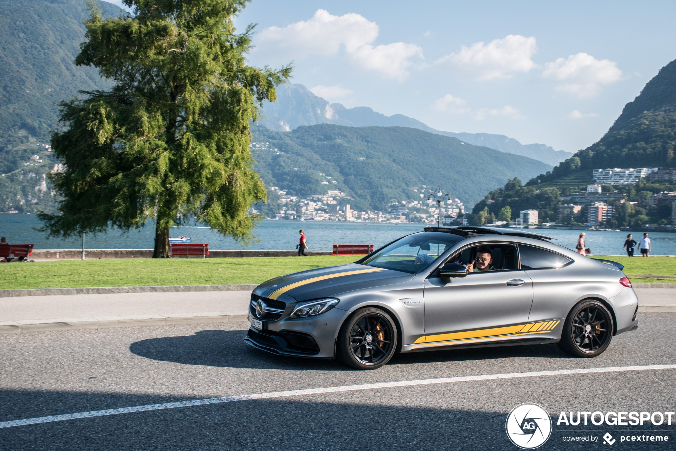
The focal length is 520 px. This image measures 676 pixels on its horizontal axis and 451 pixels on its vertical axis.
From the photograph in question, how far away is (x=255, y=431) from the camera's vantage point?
151 inches

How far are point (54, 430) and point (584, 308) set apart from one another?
5904 mm

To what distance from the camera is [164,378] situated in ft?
17.1

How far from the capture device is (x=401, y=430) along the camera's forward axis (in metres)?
3.96

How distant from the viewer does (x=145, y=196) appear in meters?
22.5

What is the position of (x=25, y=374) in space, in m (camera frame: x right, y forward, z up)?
(-3.16, 5.28, -1.50)

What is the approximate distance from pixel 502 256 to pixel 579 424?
2.63 m

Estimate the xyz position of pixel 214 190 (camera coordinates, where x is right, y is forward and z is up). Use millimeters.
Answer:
(-5646, 23828, 1589)

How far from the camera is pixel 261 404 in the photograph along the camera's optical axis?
4.47 meters

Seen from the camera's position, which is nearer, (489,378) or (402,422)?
(402,422)

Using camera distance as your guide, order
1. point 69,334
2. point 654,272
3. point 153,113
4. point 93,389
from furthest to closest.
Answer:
1. point 153,113
2. point 654,272
3. point 69,334
4. point 93,389

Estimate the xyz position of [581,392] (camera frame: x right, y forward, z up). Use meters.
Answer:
(2.37, 5.09, -1.62)

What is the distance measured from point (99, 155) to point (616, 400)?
23.1 m

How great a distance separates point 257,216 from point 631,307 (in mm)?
21836

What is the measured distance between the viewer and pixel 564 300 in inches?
255

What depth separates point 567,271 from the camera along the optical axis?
21.9 ft

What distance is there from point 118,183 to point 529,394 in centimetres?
2088

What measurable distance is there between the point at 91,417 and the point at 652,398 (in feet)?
16.2

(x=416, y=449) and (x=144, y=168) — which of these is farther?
(x=144, y=168)

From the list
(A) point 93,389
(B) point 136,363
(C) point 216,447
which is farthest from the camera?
(B) point 136,363

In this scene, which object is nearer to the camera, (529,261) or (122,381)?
(122,381)

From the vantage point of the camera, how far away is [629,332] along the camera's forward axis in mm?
8469

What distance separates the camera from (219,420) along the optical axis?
13.3 feet
